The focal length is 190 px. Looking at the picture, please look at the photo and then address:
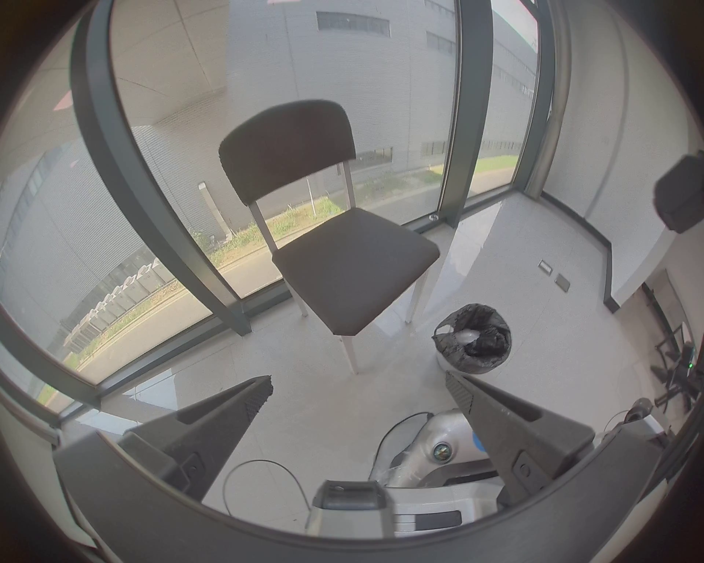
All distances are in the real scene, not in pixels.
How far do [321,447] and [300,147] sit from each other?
97.3 centimetres

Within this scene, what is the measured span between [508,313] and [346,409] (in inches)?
36.57

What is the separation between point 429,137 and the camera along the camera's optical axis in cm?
83.8

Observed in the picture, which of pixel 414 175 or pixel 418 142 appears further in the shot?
pixel 414 175

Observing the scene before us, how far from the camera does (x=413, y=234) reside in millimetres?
551

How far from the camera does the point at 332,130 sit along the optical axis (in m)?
0.446

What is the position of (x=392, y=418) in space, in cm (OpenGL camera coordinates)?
(14.9, -51.1, -60.6)

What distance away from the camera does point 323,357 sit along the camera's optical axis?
78.1cm

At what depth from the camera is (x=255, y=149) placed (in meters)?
0.363

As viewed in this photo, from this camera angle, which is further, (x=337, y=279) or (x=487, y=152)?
(x=487, y=152)

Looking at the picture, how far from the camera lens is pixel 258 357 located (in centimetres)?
79.1

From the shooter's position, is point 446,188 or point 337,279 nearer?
point 337,279

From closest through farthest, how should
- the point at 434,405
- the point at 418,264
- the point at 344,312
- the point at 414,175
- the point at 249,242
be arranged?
the point at 344,312 → the point at 418,264 → the point at 434,405 → the point at 249,242 → the point at 414,175

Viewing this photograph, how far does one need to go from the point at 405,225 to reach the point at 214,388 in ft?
4.684

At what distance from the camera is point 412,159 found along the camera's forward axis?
2.944ft

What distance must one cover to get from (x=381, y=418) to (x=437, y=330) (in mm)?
390

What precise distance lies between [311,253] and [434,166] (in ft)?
3.291

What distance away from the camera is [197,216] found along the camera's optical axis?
55.9 centimetres

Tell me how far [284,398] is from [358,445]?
342 millimetres

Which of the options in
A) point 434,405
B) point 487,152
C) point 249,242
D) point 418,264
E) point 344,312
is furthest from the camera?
point 487,152

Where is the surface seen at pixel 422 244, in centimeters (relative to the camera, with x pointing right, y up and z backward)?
(20.1, 10.7, -51.6)

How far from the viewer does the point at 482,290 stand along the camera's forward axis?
92.4cm

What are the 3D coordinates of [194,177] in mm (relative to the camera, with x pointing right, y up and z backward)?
(-537, 355, -473)
